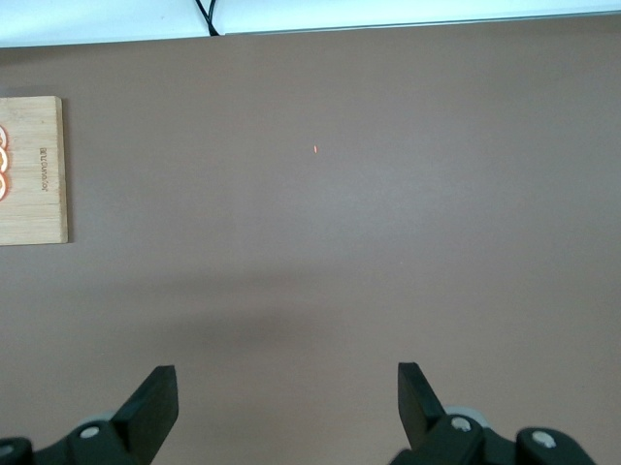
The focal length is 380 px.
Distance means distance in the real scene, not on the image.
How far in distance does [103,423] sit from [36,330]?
25.77 inches

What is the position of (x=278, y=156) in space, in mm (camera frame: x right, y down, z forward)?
(-55, -126, 610)

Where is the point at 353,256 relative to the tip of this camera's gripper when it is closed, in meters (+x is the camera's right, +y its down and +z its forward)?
(0.077, -0.024, 0.446)

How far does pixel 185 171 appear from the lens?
0.61 meters

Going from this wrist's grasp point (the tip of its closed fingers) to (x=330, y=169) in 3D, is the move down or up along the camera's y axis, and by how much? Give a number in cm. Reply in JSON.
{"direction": "up", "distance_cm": 16.5}

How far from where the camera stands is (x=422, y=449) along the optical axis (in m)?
0.09

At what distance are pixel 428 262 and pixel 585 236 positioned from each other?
25.9 cm

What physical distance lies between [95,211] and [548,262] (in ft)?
2.45

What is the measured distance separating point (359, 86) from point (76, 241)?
0.53 m

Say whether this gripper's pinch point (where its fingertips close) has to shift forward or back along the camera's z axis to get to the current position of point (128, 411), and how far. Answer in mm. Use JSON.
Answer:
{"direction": "back", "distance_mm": 49}

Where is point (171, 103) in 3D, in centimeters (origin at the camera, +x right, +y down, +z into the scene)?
(-23.2, -21.5, 61.2)

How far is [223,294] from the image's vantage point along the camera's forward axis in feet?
2.01

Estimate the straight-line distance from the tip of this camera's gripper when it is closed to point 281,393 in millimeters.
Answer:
495

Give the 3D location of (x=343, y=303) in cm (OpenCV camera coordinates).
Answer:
(5.0, 11.3, 61.1)

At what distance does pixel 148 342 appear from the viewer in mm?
616

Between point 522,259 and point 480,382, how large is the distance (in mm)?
212

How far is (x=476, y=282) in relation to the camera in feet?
1.99

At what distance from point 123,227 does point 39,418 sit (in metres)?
0.35

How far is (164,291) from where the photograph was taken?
615 mm

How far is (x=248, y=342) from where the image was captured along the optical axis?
0.61m

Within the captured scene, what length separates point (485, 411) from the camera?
60.9 cm

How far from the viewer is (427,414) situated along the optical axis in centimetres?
11.3
